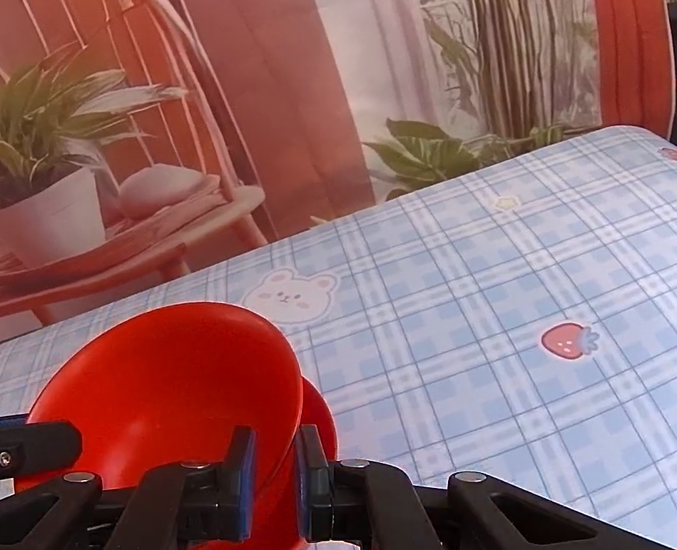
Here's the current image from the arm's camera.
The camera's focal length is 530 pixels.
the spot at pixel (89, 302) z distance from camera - 579 mm
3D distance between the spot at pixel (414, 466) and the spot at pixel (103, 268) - 446 mm
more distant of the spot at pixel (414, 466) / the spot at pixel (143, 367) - the spot at pixel (414, 466)
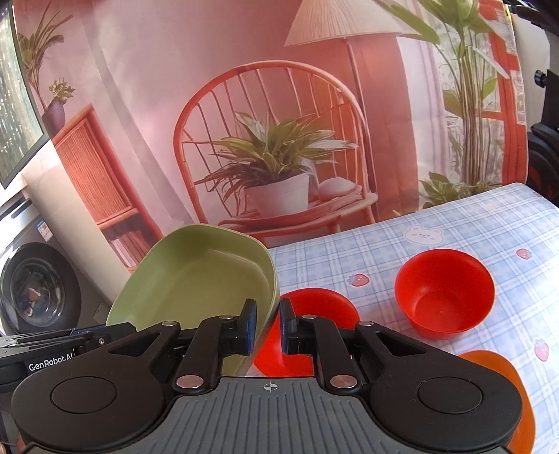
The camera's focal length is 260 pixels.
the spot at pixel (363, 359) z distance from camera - 74 mm
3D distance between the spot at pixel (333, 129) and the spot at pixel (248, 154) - 186 mm
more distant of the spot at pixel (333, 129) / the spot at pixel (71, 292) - the spot at pixel (71, 292)
